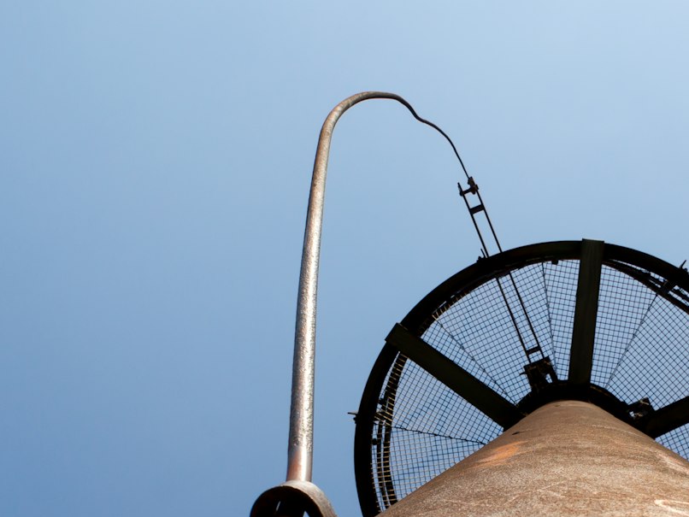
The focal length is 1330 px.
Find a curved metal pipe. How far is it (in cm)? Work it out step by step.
Location: (308, 293)
Edges: (287, 478), (359, 95)
Span in pixels = √((359 − 287)² + (478 − 95)²) = 390 px
Actual span ≈ 29.7 cm
Depth = focal length × actual span / span in pixels = 1330 × 29.7 / 390 = 101.3 cm
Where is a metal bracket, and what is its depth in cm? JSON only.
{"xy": [295, 508], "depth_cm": 79.8}
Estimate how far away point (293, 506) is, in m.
0.80
